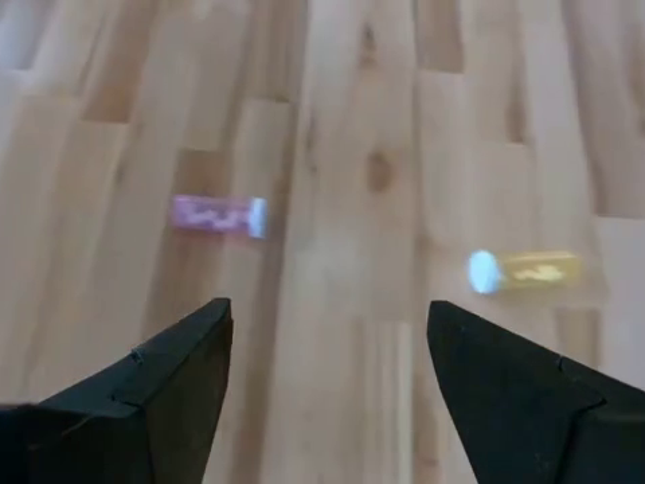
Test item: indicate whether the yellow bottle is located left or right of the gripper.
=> I'm going with right.
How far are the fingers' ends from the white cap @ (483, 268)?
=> I'd put it at 8 in.
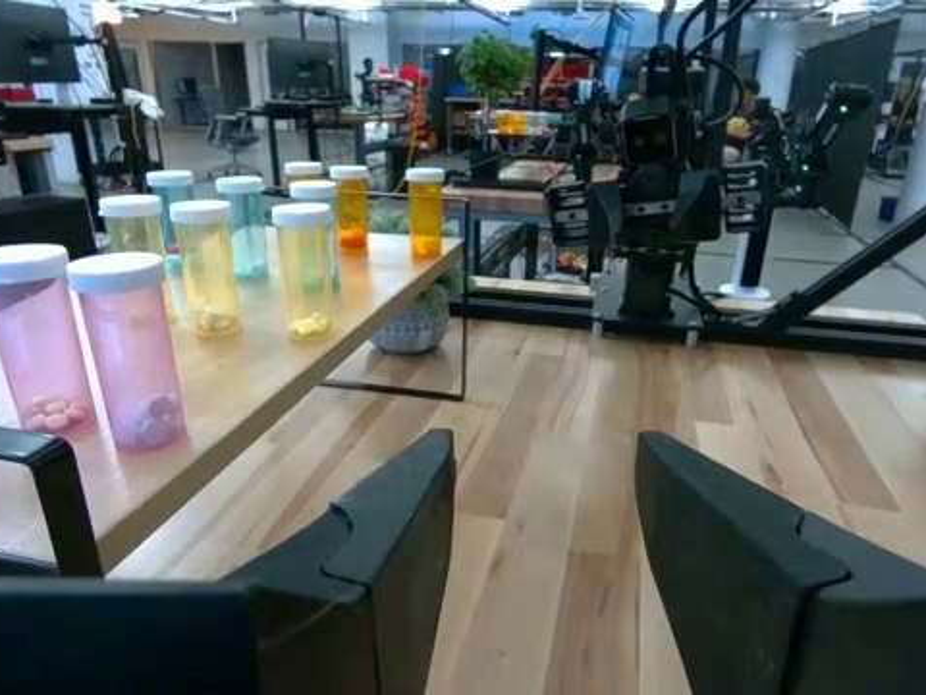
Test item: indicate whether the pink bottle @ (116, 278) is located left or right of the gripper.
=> I'm going with left.
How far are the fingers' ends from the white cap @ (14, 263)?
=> I'd put it at 7 in.
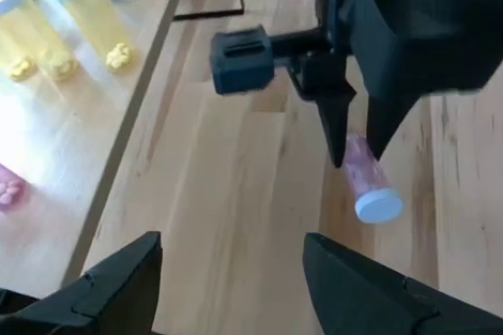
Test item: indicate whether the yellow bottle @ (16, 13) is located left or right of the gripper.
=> I'm going with left.
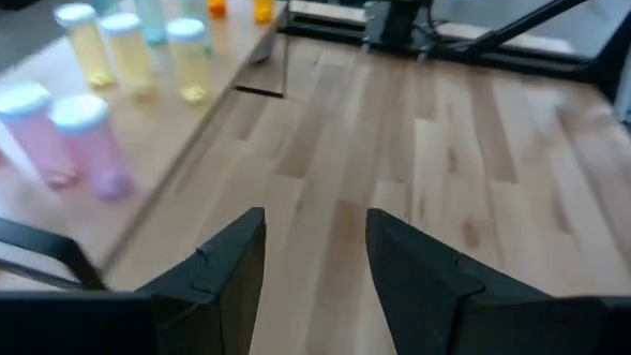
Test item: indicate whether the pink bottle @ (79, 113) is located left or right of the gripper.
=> I'm going with left.
